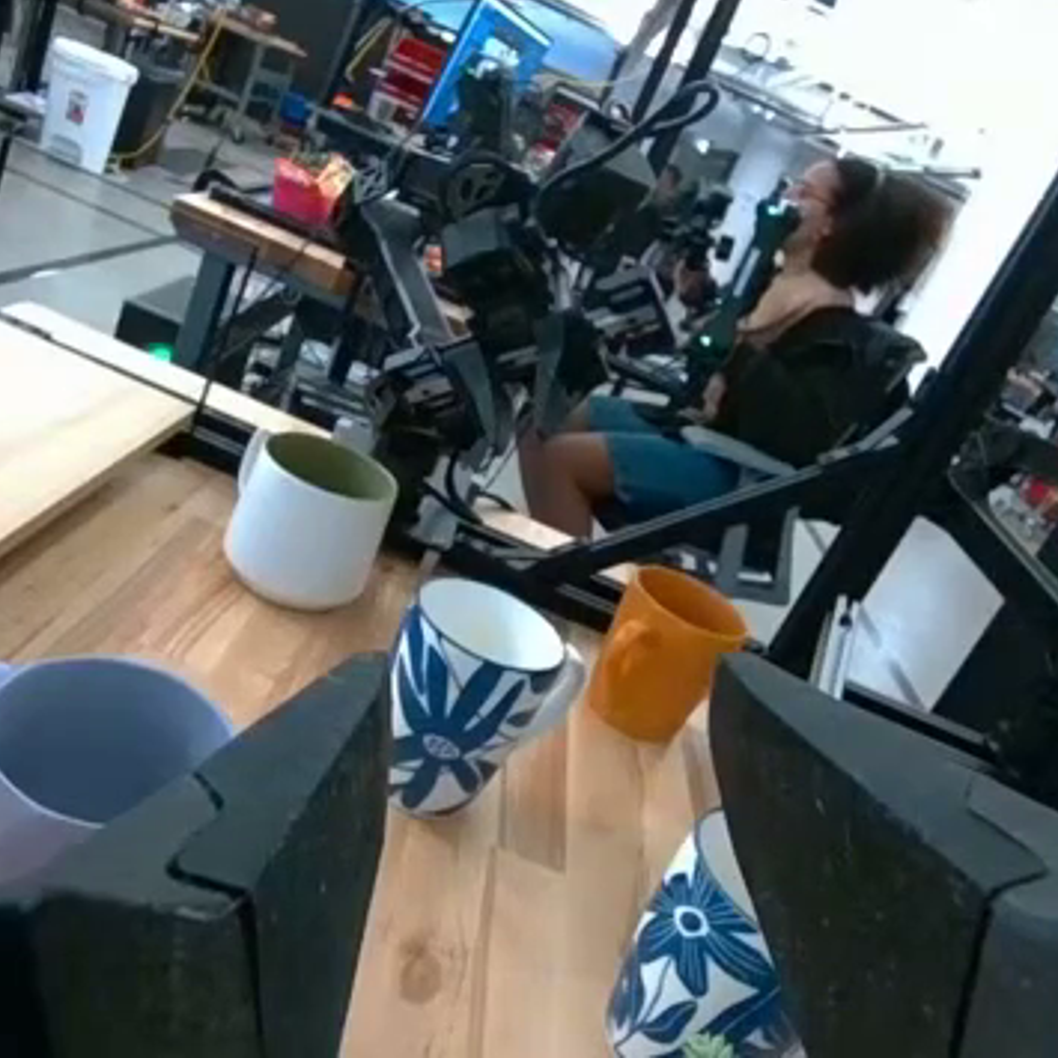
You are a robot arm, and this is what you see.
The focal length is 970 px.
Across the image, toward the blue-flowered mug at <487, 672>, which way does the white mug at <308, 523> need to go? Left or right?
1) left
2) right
2) right
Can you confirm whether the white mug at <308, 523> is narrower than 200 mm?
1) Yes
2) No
1) Yes
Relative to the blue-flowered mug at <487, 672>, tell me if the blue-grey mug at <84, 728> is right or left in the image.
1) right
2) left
2) left
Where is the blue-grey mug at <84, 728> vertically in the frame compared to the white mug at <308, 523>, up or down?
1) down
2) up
1) down
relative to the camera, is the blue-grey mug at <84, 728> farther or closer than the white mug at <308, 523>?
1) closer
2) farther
1) closer
